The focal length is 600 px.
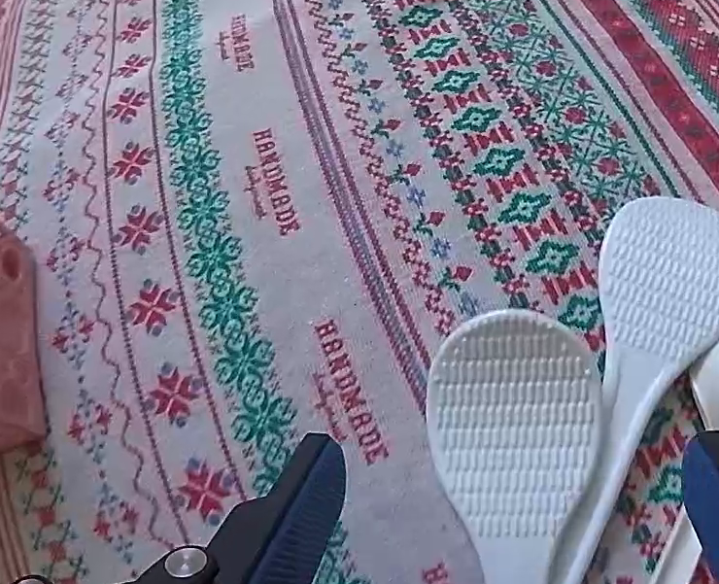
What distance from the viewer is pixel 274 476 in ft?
0.51

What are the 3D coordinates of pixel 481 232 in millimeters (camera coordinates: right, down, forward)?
(36, -17, 173)

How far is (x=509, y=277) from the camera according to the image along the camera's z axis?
16.6 centimetres

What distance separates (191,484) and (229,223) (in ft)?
0.26

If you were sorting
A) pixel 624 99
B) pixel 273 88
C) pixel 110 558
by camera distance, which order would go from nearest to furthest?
pixel 110 558 < pixel 624 99 < pixel 273 88

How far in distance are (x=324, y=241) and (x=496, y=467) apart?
0.08m

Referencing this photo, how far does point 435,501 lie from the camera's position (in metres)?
0.15

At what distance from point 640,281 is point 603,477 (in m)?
0.06

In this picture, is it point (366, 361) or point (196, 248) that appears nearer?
point (366, 361)

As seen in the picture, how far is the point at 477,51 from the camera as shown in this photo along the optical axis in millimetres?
199

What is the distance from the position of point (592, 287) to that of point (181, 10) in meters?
0.21

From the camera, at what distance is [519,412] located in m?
0.15

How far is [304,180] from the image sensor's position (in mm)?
189

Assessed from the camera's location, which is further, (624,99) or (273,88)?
(273,88)

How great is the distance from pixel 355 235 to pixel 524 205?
5.2 centimetres

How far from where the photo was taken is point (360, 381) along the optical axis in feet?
0.53

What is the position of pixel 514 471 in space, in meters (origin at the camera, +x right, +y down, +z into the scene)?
(0.038, 0.046, 0.144)

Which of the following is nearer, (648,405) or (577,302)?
(648,405)

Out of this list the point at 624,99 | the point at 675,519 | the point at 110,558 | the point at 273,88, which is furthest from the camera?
the point at 273,88

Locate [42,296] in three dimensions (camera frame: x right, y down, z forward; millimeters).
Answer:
(-114, 2, 191)

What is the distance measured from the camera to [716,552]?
0.08 metres

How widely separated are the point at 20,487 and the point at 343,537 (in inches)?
4.32

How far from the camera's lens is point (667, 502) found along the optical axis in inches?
5.38
